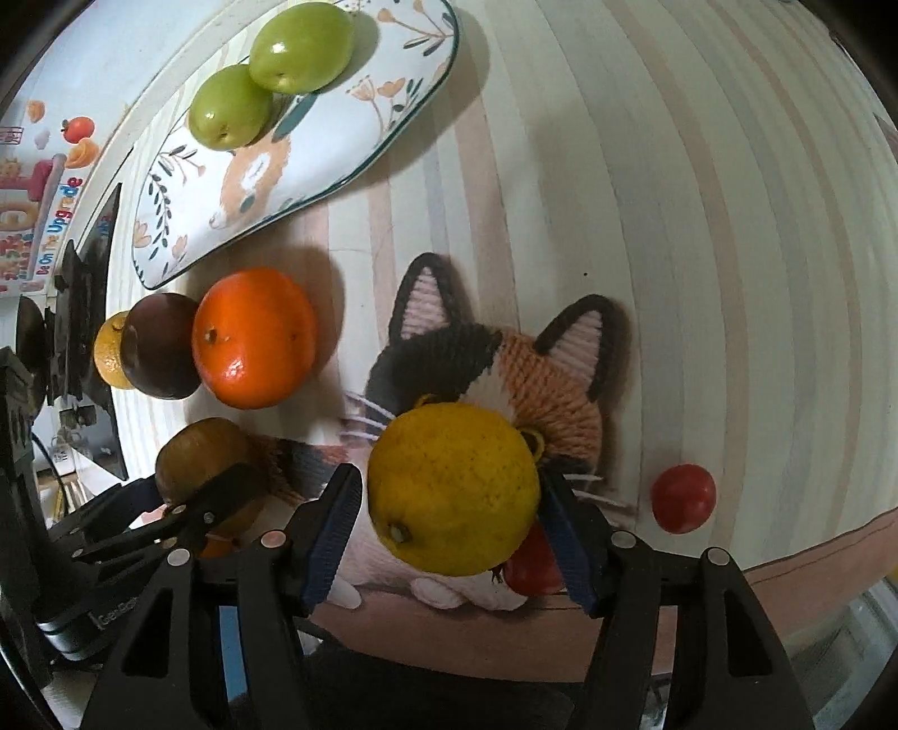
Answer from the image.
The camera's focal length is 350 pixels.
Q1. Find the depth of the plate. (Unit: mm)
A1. 169

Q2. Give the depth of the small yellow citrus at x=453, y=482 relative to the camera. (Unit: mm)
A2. 89

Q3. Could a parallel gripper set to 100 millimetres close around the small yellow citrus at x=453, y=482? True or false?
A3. true

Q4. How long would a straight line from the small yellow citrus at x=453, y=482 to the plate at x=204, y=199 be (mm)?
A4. 238

